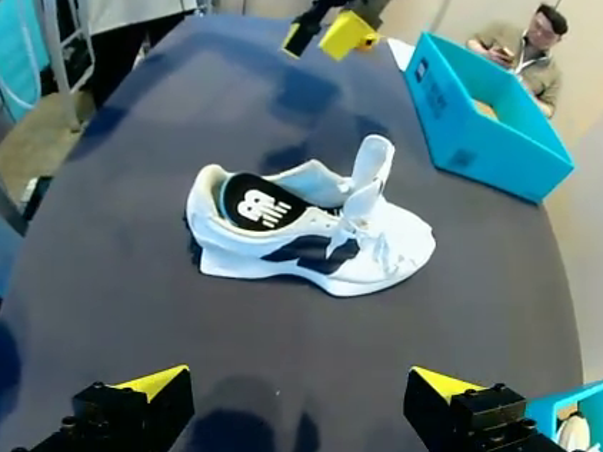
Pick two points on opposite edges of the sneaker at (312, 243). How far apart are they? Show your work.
Real size ≈ 14.0 cm
Endpoints: (298, 165), (321, 289)
Apparent size = √((321 − 298)² + (289 − 165)²) = 126 px
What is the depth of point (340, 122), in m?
0.492
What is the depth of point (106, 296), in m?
0.302
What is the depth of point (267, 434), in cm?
27.3
